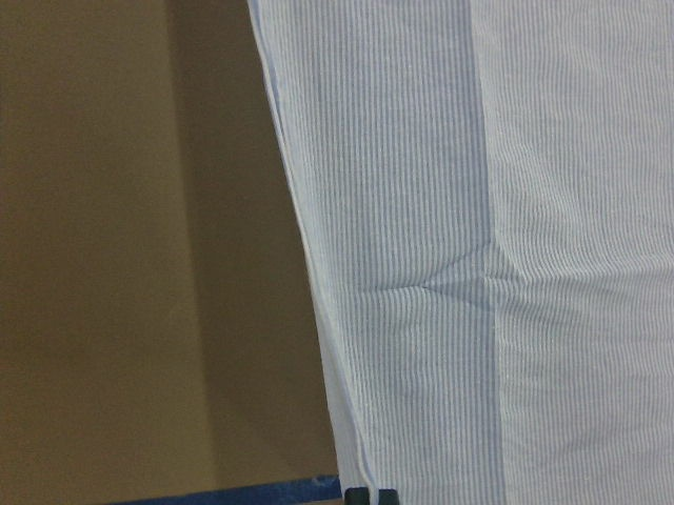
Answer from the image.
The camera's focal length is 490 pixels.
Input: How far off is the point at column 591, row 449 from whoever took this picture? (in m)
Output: 0.238 m.
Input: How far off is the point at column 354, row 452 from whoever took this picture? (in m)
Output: 0.205 m.
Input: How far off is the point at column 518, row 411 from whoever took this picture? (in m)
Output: 0.228 m.
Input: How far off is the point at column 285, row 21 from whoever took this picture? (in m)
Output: 0.208 m.
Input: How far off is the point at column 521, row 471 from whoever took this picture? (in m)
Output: 0.227 m.
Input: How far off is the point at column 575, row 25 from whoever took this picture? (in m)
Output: 0.242 m.
